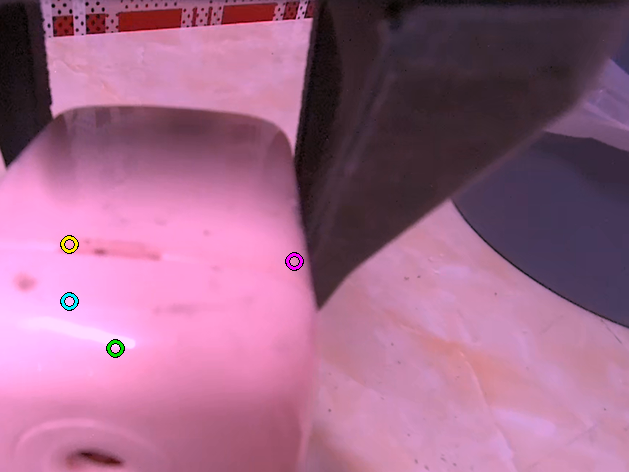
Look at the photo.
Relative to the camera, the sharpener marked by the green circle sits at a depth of 0.05 metres.
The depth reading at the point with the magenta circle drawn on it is 0.06 metres.
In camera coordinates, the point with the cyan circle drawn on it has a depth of 0.05 metres.
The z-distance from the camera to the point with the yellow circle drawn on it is 0.06 metres.
